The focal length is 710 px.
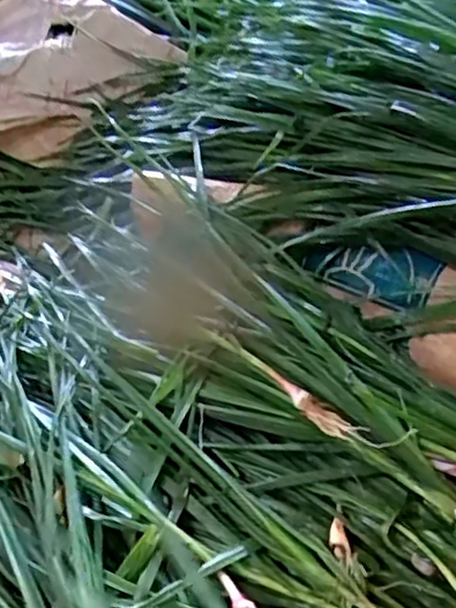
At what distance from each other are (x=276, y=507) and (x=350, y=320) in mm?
150

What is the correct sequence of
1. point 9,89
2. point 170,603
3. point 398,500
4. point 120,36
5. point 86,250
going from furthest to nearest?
point 9,89 → point 120,36 → point 86,250 → point 398,500 → point 170,603

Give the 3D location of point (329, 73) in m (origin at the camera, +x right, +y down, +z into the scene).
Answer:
(0.085, -0.193, 0.591)

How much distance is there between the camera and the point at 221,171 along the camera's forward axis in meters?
0.665

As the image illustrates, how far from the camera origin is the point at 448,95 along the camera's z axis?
0.563m

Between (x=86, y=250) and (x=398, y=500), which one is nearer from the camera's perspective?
(x=398, y=500)

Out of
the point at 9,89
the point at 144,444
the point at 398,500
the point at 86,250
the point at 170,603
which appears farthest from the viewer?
the point at 9,89

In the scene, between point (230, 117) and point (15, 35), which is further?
point (15, 35)

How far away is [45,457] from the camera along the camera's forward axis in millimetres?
548

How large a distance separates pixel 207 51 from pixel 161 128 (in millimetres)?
107

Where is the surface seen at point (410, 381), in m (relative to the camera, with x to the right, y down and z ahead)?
(0.131, 0.056, 0.499)

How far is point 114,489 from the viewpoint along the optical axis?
1.678ft

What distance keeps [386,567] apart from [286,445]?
0.359 ft

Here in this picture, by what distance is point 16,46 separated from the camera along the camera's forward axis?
3.331 feet

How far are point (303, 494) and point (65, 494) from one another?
174 mm

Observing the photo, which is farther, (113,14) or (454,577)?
(113,14)

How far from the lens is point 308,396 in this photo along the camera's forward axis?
0.504 m

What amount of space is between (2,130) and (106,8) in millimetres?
214

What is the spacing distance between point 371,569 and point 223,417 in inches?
6.16

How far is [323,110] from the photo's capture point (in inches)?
23.44

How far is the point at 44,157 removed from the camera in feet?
3.123

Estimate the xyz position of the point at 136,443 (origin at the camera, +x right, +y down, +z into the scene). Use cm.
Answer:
(-7.0, 10.9, 55.0)

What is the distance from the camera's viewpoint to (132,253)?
0.709 meters
